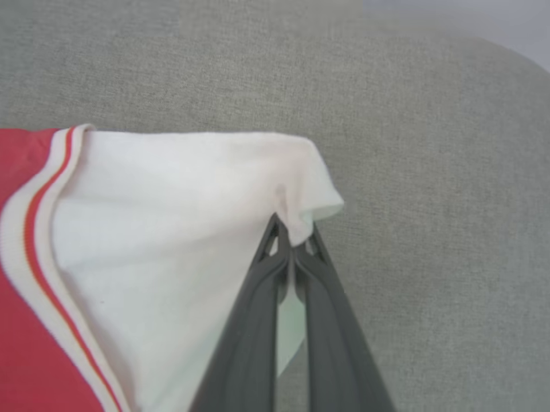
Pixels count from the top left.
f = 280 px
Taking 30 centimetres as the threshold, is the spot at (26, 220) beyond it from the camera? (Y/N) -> N
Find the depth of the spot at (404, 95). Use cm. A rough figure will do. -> 20 centimetres
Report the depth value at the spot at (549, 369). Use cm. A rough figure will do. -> 19 centimetres
